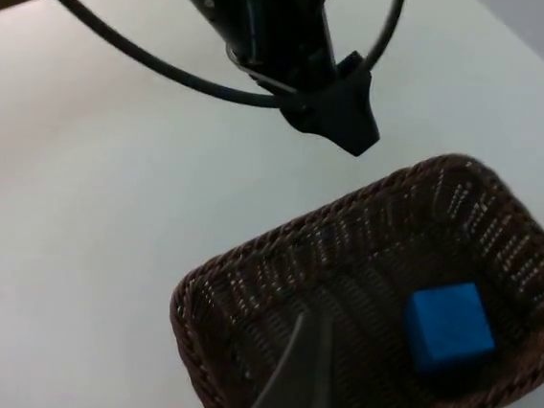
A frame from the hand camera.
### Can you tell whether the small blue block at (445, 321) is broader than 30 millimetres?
yes

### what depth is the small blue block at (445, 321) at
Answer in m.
It's about 0.428 metres away.

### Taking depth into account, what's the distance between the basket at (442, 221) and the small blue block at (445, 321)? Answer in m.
Estimated: 0.129 metres.

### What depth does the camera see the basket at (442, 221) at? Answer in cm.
Approximately 53.6 centimetres.

